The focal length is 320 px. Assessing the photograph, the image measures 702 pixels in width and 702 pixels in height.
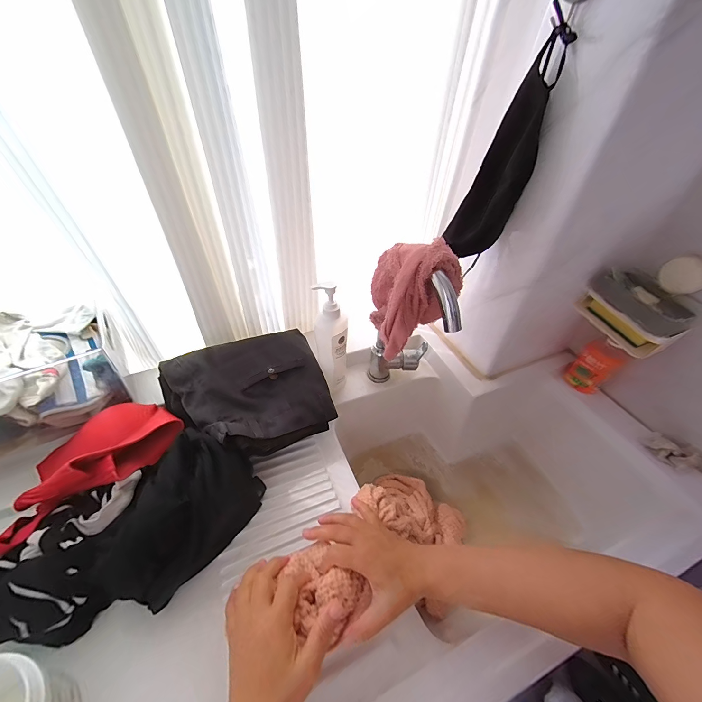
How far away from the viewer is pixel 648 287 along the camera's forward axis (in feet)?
1.75

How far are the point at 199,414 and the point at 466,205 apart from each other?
1.800ft

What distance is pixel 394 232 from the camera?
69.2cm

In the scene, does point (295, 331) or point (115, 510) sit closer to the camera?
point (115, 510)

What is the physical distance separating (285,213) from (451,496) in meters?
0.66

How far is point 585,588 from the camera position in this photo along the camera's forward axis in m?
0.30

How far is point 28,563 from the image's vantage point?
14.92 inches

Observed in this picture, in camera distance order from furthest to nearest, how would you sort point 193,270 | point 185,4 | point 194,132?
point 193,270 > point 194,132 > point 185,4

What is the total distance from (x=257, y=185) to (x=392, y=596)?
569 mm

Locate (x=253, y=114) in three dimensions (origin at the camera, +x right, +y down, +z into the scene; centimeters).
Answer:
(-13.0, -31.4, 42.3)

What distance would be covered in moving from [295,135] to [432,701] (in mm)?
755

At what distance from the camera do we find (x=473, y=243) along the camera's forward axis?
51.5 cm

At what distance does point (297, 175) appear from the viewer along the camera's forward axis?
475mm

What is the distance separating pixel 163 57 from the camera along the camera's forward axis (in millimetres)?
351

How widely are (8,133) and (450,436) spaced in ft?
2.83

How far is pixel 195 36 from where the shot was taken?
0.34 metres

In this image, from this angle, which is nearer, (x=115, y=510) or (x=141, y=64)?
(x=141, y=64)

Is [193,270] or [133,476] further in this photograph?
[193,270]

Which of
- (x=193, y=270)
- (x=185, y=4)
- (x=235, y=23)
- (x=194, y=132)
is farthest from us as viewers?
(x=193, y=270)

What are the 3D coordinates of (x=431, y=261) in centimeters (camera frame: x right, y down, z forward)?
(10.2, -11.4, 40.7)

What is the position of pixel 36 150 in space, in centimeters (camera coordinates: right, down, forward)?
(-36.7, -23.4, 37.2)

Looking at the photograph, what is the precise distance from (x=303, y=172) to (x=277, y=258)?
0.510 feet

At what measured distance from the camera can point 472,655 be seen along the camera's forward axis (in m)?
0.42
